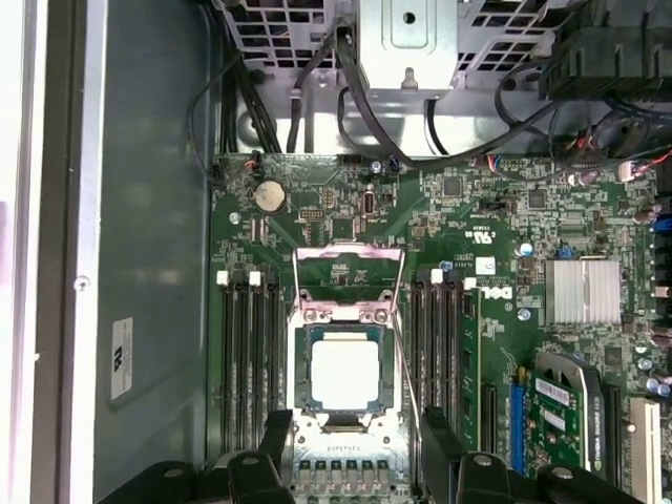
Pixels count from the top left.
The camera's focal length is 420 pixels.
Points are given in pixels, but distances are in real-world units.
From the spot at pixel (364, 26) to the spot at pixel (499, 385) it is 233 millimetres.
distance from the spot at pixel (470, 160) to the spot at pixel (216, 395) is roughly 232 millimetres
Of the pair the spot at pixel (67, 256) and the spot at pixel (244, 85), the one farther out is the spot at pixel (244, 85).
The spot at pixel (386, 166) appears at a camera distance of 276 millimetres.
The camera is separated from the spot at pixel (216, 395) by 274 millimetres.
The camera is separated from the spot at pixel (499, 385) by 277 millimetres.
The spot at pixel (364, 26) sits 204 millimetres from the camera.
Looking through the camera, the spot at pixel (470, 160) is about 284 millimetres away.
